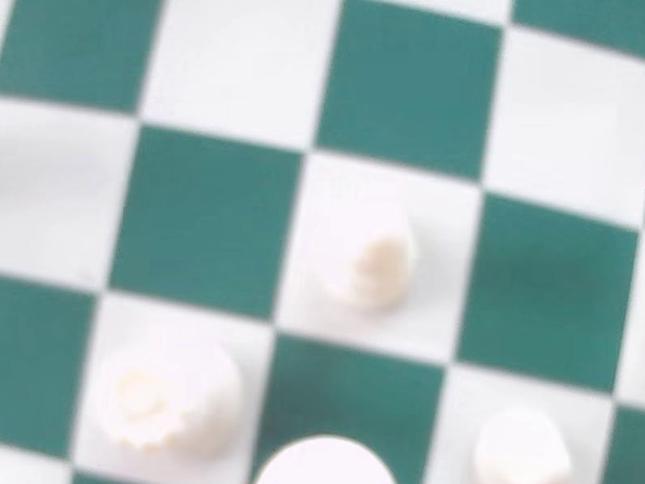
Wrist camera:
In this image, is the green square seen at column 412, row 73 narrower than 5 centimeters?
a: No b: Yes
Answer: b: Yes
